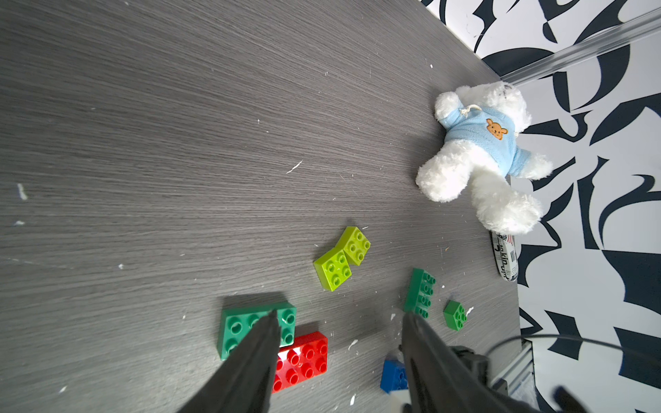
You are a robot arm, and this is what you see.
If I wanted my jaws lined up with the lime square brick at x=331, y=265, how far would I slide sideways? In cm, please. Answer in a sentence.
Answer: In the left-right direction, the lime square brick at x=331, y=265 is displaced from the claw by 0.5 centimetres left.
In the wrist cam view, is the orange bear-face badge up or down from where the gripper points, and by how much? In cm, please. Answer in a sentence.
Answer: On the wrist cam picture, the orange bear-face badge is away from where the fingers aim, vertically, by 1.2 centimetres up.
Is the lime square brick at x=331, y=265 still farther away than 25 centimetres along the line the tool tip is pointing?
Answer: no
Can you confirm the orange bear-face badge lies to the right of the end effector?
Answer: yes
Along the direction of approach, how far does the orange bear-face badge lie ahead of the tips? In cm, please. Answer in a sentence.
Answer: The fingertips would draw level with the orange bear-face badge after a forward move of 33.7 centimetres.
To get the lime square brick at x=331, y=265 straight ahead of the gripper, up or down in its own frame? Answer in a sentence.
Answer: For pointing at the lime square brick at x=331, y=265, the required vertical shift in the gripper frame is down.
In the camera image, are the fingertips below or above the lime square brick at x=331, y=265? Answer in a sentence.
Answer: The fingertips appear below the lime square brick at x=331, y=265 in the camera image.
